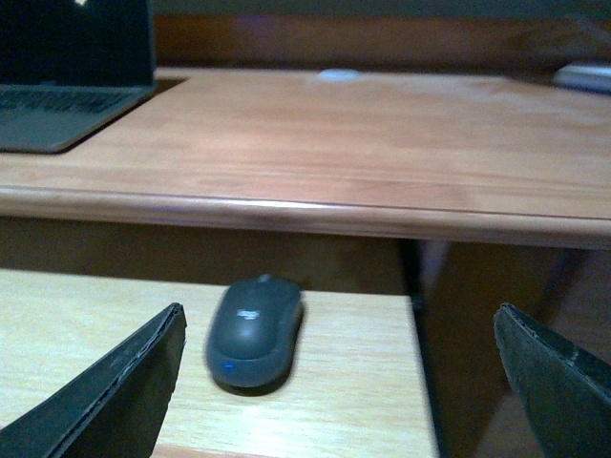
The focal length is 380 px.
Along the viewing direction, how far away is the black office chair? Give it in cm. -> Not visible
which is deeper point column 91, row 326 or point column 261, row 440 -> point column 91, row 326
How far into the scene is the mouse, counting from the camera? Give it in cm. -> 24.3
